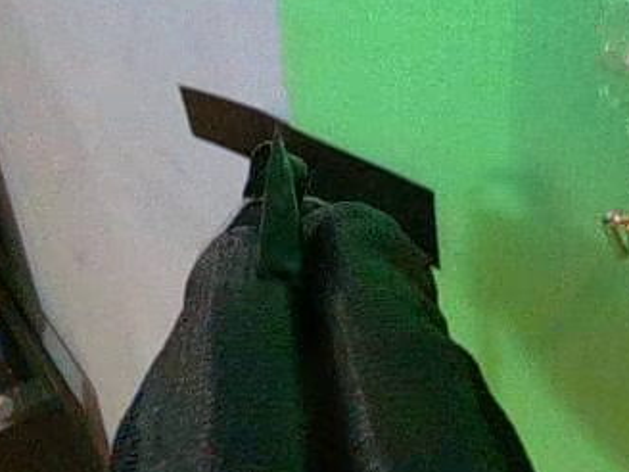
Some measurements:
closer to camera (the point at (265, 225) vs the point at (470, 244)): point at (265, 225)
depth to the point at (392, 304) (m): 0.074
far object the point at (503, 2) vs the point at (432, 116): point at (432, 116)
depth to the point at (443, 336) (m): 0.073
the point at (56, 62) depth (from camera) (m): 0.352
